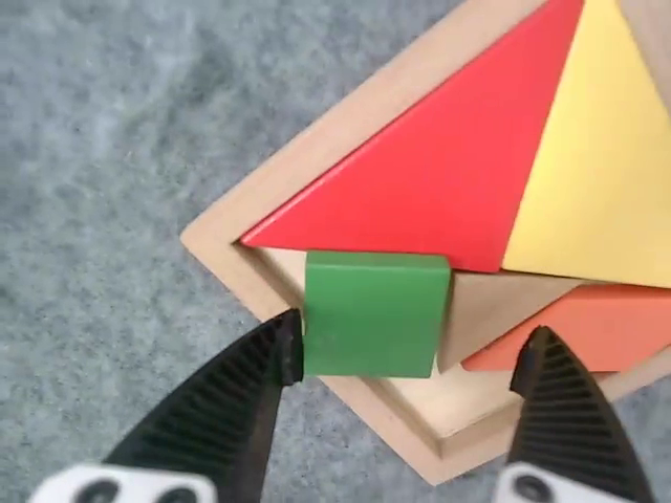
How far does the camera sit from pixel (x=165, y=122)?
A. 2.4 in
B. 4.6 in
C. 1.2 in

B

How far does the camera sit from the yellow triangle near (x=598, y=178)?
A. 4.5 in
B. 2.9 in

A

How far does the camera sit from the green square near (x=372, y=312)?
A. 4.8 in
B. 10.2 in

A

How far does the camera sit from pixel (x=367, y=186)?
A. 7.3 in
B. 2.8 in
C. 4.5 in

C

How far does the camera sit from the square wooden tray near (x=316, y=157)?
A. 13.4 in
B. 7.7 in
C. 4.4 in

C

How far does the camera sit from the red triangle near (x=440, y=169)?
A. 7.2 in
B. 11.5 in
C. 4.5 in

C

